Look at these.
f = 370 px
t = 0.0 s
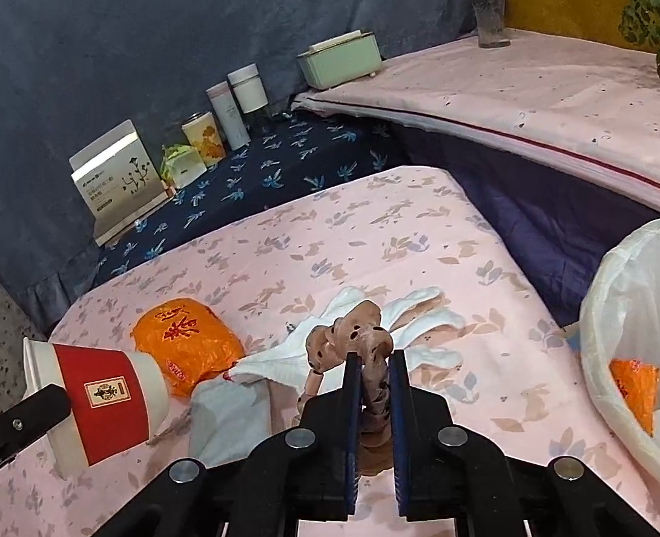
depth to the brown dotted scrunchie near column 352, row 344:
0.12 m
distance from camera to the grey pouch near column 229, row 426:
0.23 m
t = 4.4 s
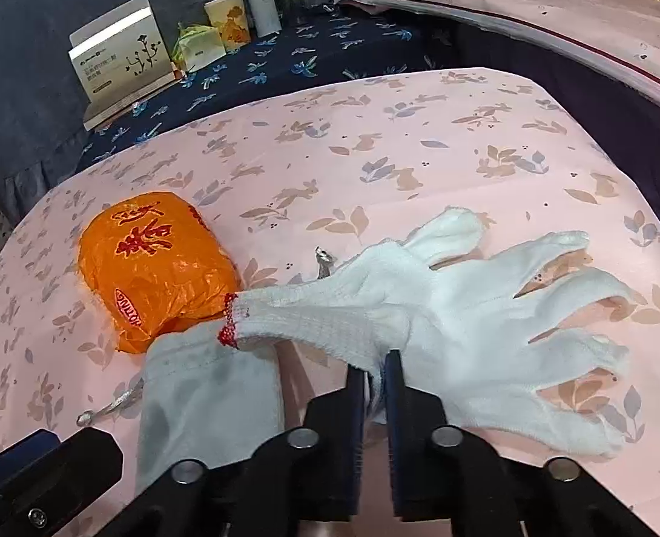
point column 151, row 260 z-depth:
0.18 m
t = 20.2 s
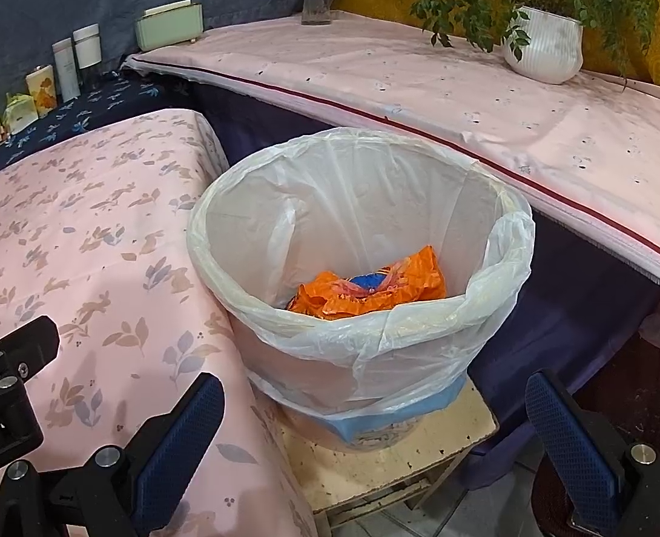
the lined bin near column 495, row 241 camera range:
0.25 m
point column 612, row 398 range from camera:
0.41 m
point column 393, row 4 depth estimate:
0.96 m
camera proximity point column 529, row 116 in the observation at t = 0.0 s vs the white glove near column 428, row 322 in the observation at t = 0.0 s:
the white glove near column 428, row 322 in the observation at t = 0.0 s
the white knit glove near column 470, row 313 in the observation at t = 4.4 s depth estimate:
0.14 m
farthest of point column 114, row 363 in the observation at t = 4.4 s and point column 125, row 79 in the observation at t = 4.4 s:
point column 125, row 79 in the observation at t = 4.4 s
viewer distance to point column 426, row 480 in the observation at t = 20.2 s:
0.54 m
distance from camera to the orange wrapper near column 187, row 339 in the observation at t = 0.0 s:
0.31 m
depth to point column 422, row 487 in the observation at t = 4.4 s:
0.06 m
